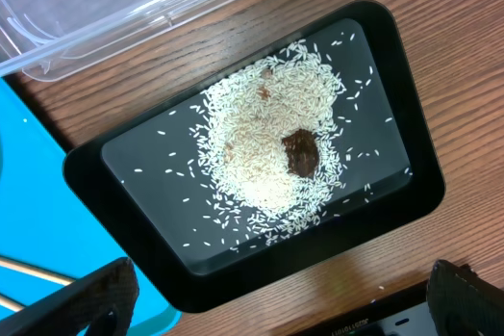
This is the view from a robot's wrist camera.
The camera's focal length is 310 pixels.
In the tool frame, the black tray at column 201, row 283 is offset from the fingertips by three inches left, seven inches down and seven inches forward.
